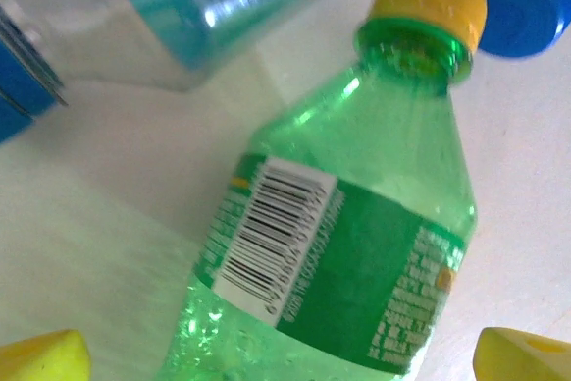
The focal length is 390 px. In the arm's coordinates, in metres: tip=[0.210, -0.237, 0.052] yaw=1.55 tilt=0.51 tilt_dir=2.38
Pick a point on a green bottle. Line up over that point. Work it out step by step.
Green bottle: at (352, 264)
Spot straight below the gripper: (241, 303)
Offset right in the image: about 0.008 m
Offset up in the image: about 0.024 m
Image right, in the arm's axes = (cos(yaw), sin(yaw)) = (cos(1.55), sin(1.55)) = (0.021, 1.000)
Image up, in the arm's axes = (-sin(yaw), cos(yaw)) = (-1.000, 0.021)
Move = offset right * image right + offset up * image up = 0.008 * (0.021, 1.000) + 0.024 * (-1.000, 0.021) = (-0.024, 0.009) m
Goal = tip + move = (0.210, -0.237) + (-0.024, 0.009) = (0.186, -0.228) m
Distance to move = sqrt((-0.024)^2 + 0.009^2) = 0.026 m
Lined up before the move (within 0.02 m)? 0.026 >= 0.02, so no
